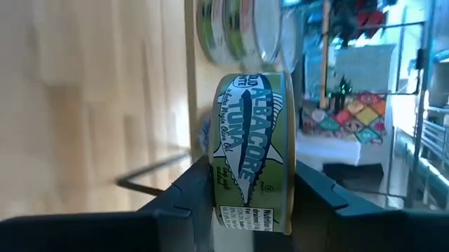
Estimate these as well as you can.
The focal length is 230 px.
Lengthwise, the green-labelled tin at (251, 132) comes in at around 6.4 centimeters.
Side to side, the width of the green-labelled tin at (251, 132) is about 3.2 centimeters.
